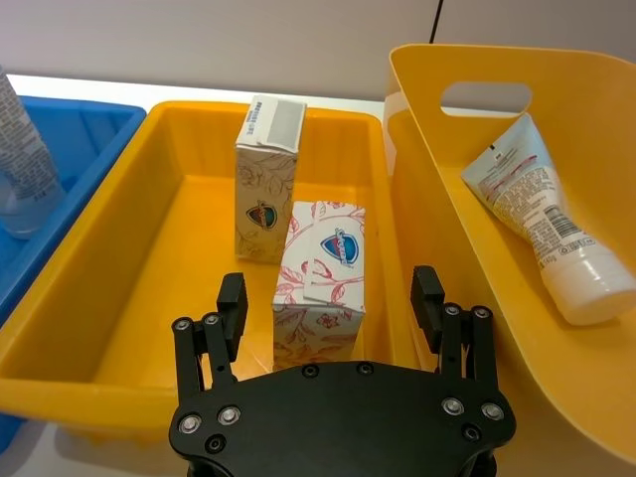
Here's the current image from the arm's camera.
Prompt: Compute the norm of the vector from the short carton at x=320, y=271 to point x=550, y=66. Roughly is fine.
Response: Approximately 11in.

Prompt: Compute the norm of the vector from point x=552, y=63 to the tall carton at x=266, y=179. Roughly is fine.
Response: Approximately 10in.

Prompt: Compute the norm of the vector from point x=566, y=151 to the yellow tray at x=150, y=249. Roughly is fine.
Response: Approximately 14in.

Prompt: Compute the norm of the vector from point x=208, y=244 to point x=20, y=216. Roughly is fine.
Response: Approximately 5in.

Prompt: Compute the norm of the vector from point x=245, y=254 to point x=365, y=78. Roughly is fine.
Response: Approximately 11in.

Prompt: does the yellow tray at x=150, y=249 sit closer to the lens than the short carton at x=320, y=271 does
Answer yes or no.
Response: No.

